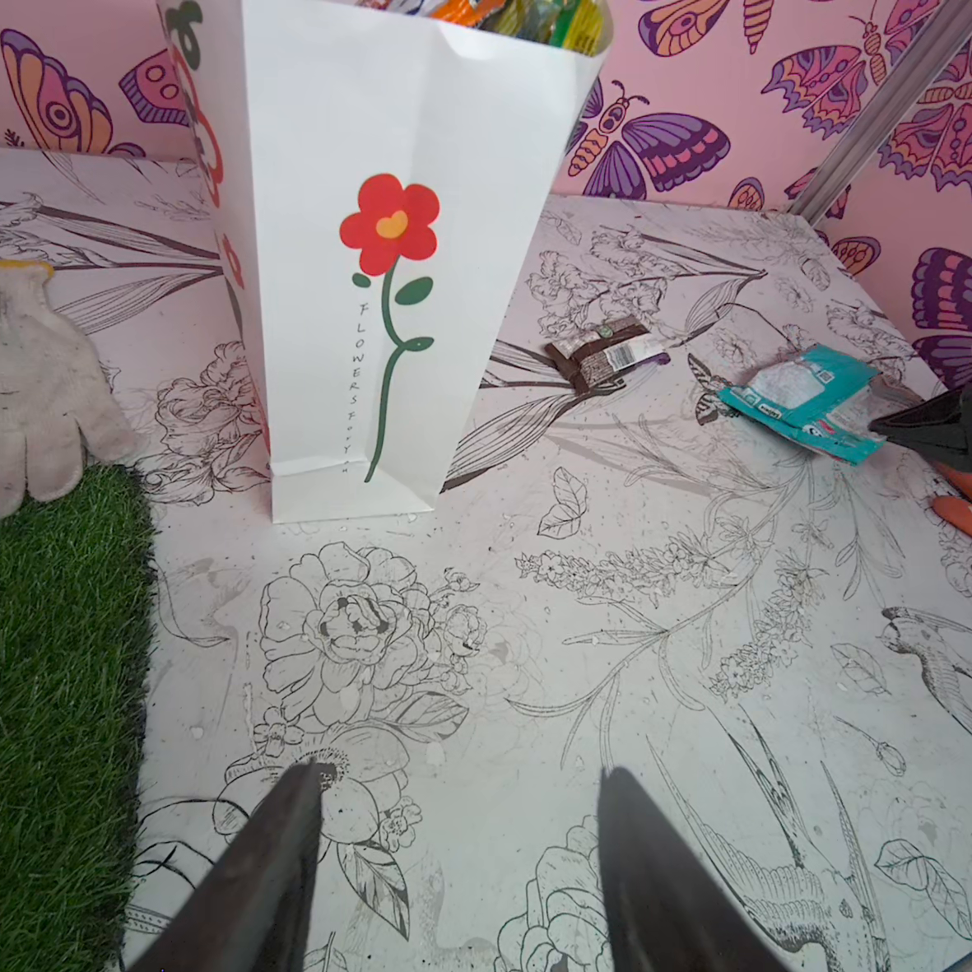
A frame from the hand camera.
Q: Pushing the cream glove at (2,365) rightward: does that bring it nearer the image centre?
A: yes
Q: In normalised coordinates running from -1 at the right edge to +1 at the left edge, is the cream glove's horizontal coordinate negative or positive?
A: positive
